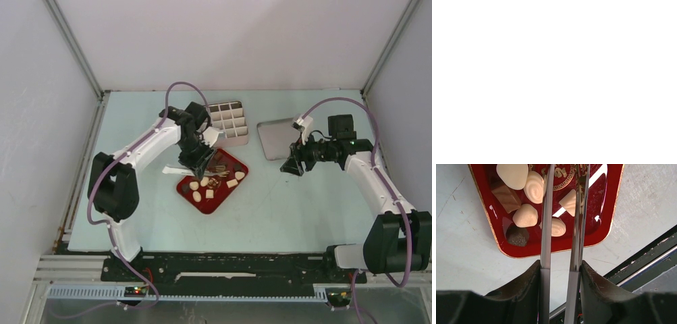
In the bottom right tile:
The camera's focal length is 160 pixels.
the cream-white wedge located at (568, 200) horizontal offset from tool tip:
1.0 cm to the right
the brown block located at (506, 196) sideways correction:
6.3 cm to the left
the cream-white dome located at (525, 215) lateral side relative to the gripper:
Left
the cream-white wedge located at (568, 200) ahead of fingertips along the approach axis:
9.2 cm
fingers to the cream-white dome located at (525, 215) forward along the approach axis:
7.5 cm
